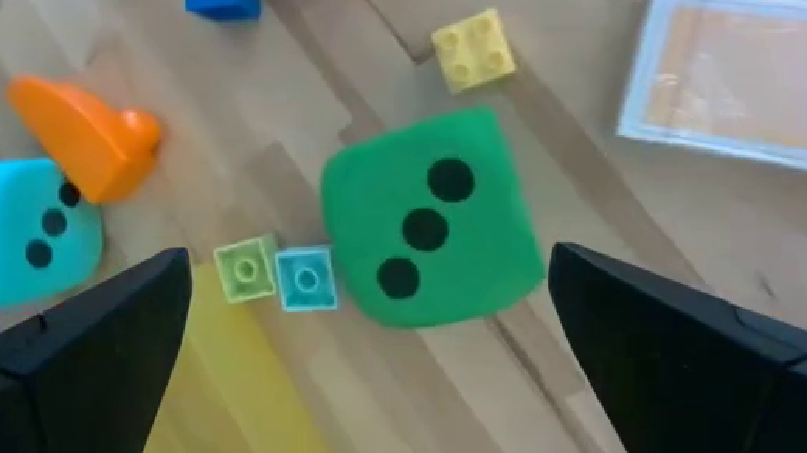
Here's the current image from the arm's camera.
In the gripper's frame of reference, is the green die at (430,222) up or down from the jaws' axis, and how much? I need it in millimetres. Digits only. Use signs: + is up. -24
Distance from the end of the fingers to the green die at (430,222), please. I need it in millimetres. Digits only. 88
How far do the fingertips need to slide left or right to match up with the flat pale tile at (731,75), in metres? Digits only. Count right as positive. +0.157
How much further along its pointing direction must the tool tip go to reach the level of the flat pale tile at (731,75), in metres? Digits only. 0.119
